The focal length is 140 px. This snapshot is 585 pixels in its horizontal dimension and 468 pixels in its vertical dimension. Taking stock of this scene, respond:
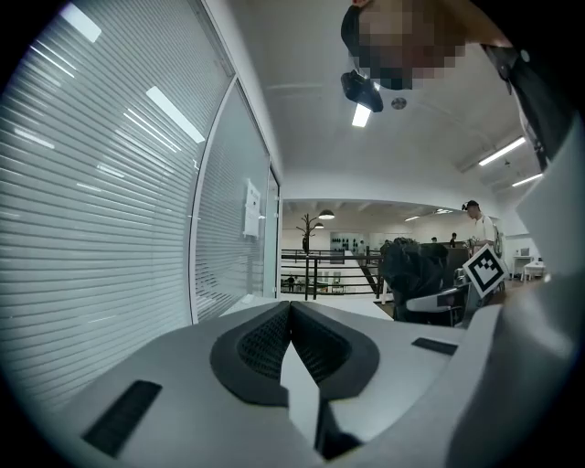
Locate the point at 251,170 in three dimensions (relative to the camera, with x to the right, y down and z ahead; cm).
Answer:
(-33.3, -54.8, 109.7)

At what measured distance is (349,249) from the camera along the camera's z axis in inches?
168.57

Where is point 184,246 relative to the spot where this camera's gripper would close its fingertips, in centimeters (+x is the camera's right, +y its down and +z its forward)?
(-42.7, -0.5, 35.2)

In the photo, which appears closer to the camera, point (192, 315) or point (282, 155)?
point (192, 315)

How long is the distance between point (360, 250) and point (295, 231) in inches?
89.41

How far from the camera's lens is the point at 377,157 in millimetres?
2380

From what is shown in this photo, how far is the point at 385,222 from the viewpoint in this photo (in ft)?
13.932

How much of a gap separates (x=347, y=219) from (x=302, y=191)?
2.540m

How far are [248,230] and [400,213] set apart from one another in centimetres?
542.7

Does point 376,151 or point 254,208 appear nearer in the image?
point 254,208

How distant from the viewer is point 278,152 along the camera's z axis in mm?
2067

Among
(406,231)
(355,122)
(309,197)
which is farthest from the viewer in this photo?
(406,231)

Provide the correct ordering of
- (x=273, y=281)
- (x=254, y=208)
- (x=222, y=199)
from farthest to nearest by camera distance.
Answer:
(x=273, y=281) > (x=254, y=208) > (x=222, y=199)

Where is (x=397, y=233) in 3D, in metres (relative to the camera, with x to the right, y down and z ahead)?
(3.807, -0.016, 4.192)

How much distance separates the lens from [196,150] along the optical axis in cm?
48.4

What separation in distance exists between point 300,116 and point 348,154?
120.5 centimetres

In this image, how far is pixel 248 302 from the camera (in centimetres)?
86.7

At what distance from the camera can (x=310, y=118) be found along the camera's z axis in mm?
2001

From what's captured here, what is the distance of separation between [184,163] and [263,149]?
1.140 metres

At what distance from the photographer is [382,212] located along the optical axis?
4282 millimetres

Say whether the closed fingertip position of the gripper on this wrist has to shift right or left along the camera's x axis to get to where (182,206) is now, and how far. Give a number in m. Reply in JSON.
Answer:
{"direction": "left", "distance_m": 0.432}

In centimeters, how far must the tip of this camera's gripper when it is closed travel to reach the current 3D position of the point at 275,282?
231.6

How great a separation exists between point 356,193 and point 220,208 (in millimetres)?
2420

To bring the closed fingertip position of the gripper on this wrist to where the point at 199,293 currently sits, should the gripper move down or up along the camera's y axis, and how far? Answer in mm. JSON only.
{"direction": "down", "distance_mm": 216}

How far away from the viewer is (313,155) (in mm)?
2523

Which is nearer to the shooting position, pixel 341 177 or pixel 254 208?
pixel 254 208

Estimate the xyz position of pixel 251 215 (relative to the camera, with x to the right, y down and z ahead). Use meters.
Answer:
(-0.329, -0.159, 1.135)
